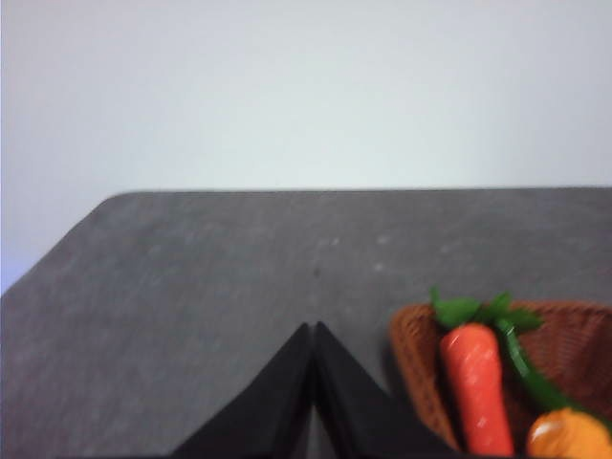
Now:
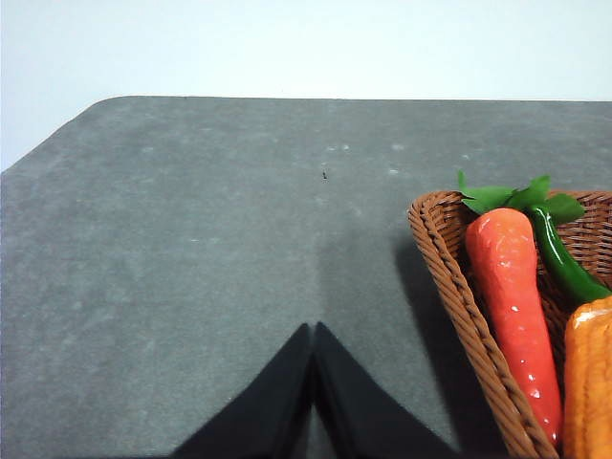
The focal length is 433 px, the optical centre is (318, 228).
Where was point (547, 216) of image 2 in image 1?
[509, 330]
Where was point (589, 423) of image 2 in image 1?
out of view
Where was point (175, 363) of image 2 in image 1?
out of view
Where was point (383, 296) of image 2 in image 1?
hidden
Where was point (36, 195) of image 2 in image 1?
[54, 301]
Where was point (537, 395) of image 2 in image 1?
out of view
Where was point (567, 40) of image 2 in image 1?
[532, 137]
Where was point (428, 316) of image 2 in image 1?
hidden
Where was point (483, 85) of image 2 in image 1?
[459, 176]
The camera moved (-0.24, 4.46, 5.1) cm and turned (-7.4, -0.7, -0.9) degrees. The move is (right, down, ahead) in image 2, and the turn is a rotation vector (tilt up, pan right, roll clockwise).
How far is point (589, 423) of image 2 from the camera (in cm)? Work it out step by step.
In image 1: out of view, so can't triangulate
Estimated depth ~ 18.1 cm
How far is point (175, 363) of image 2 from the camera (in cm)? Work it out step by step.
In image 1: out of view, so can't triangulate
Estimated depth ~ 26.5 cm
